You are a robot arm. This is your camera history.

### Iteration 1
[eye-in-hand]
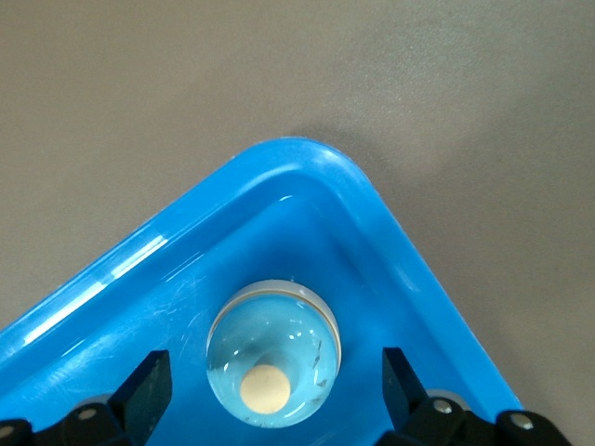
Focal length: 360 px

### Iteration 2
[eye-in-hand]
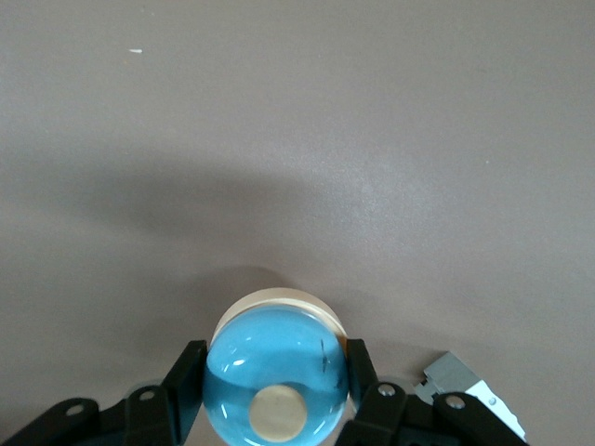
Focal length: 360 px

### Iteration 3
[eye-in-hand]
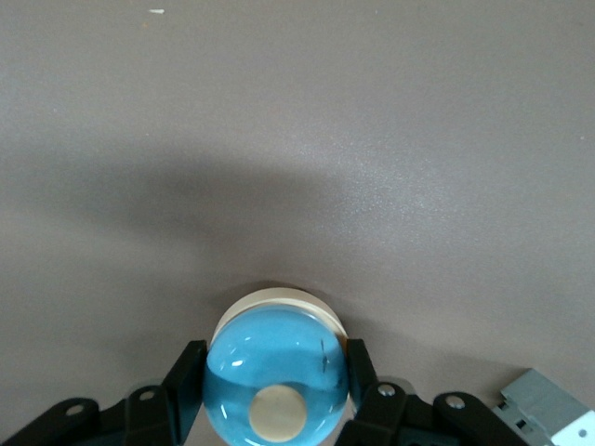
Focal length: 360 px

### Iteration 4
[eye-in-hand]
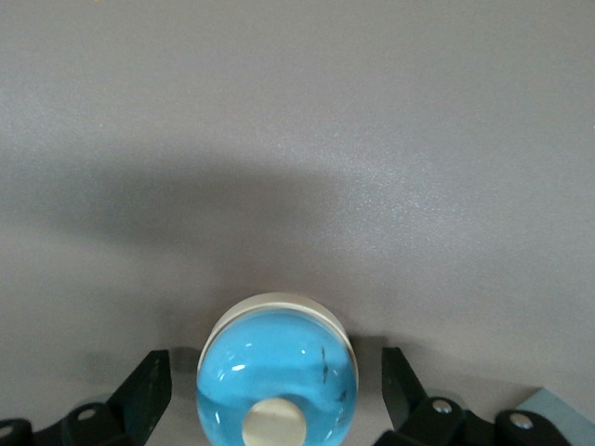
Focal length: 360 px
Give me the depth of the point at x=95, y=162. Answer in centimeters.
The range from the camera to the point at x=95, y=162 is 14.2 centimeters.
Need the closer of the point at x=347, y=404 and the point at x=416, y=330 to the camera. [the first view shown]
The point at x=347, y=404 and the point at x=416, y=330 differ in depth, and the closer of them is the point at x=416, y=330.
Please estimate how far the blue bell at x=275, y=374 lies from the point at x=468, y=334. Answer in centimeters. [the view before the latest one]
The vector from the blue bell at x=275, y=374 to the point at x=468, y=334 has a length of 10.1 centimeters.
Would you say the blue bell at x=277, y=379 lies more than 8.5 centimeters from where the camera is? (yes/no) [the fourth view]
yes
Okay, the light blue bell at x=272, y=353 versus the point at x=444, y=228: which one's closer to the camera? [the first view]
Of the light blue bell at x=272, y=353 and the point at x=444, y=228, the lower depth value goes to the light blue bell at x=272, y=353.
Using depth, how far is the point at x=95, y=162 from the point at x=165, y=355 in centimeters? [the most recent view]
The straight-line distance between the point at x=95, y=162 and the point at x=165, y=355 is 8.2 centimeters.
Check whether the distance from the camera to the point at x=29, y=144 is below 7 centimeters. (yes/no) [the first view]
no
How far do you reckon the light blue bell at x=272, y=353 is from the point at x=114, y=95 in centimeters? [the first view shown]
The real-world distance between the light blue bell at x=272, y=353 and the point at x=114, y=95 is approximately 14.2 centimeters.
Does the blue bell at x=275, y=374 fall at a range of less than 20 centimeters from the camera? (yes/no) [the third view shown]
yes
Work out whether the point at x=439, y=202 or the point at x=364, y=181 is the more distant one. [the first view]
Given the point at x=439, y=202 and the point at x=364, y=181, the farther one from the lens is the point at x=439, y=202.
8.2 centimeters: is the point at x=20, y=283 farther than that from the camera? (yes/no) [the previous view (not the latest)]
yes
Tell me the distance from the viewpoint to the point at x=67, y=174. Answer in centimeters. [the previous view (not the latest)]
From the look of it, the point at x=67, y=174 is 16.3 centimeters from the camera.
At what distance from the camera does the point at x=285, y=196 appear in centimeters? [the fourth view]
From where the picture was taken, the point at x=285, y=196 is about 14.5 centimeters away.
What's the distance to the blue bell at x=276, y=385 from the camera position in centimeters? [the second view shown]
From the look of it, the blue bell at x=276, y=385 is 12.5 centimeters from the camera.
